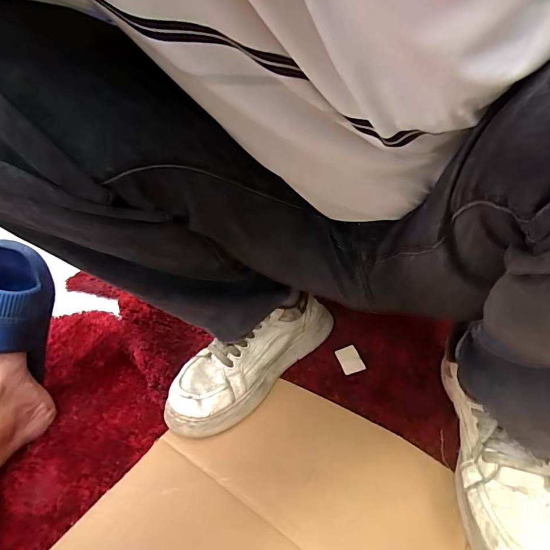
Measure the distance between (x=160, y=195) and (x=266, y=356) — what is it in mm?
303

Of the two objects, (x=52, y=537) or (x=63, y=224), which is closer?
(x=63, y=224)

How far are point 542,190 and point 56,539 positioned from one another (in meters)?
0.53

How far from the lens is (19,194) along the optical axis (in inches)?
9.70

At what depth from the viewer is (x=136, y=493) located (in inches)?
17.41

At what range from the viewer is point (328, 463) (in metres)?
0.44

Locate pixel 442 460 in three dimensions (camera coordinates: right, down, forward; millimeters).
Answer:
(185, 205, 439)

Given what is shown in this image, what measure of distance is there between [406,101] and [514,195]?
7.7 cm

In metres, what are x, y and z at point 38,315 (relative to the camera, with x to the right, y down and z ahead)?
(-0.314, 0.054, 0.513)

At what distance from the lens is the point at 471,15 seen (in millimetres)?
150

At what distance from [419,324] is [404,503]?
0.26m

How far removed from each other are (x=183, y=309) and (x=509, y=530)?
14.13 inches

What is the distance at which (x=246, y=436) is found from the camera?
47.9 centimetres

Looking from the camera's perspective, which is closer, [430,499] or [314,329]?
[430,499]

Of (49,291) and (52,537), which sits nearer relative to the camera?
(52,537)

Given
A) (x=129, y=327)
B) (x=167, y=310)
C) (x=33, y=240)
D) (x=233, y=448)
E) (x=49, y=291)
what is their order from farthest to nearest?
(x=129, y=327) > (x=49, y=291) > (x=233, y=448) > (x=167, y=310) > (x=33, y=240)

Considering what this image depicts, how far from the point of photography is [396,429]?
0.47 metres

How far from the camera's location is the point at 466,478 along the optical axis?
0.39m

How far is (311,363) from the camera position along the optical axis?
57.0 centimetres

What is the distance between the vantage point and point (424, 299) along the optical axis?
14.50 inches

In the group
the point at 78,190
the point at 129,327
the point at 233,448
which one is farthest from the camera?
the point at 129,327

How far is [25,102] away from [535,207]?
255mm

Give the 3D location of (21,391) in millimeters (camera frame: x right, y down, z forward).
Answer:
(-320, 146, 490)
